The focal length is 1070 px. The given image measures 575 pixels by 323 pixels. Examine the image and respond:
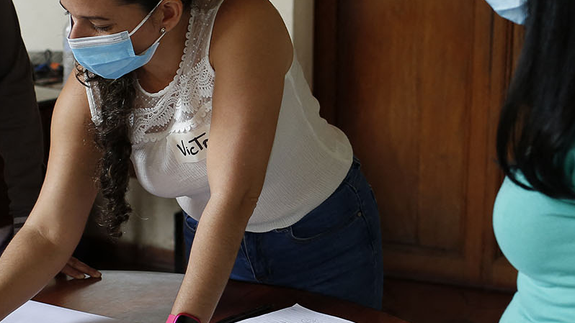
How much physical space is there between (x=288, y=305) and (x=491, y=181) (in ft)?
7.89

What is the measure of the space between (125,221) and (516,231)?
969 millimetres

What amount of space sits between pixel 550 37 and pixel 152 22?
0.82 metres

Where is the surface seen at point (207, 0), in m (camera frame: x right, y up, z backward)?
(-0.13, 0.25, -1.68)

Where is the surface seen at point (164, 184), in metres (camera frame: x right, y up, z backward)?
(-0.20, -0.04, -1.76)

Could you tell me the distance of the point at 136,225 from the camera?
4.44 m

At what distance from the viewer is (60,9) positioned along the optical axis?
14.0 ft

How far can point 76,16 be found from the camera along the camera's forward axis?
61.6 inches

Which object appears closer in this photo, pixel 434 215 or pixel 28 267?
pixel 28 267

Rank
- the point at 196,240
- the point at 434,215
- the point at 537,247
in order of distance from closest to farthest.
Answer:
1. the point at 537,247
2. the point at 196,240
3. the point at 434,215

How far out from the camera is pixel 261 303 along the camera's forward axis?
1.74 m

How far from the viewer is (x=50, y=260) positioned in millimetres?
1677

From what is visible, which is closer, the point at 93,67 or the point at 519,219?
the point at 519,219

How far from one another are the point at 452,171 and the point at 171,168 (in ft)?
8.25

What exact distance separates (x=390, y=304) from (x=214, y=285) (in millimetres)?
2467

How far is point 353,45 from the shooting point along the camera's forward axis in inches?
162

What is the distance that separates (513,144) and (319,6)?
3.22 m

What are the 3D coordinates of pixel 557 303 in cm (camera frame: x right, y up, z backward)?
(24, -13, -97)

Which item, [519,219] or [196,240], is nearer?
[519,219]

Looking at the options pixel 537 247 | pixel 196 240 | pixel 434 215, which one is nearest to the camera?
pixel 537 247

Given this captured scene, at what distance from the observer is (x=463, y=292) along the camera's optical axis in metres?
4.14

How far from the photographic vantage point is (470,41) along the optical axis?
394cm

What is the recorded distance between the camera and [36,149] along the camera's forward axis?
2114 mm
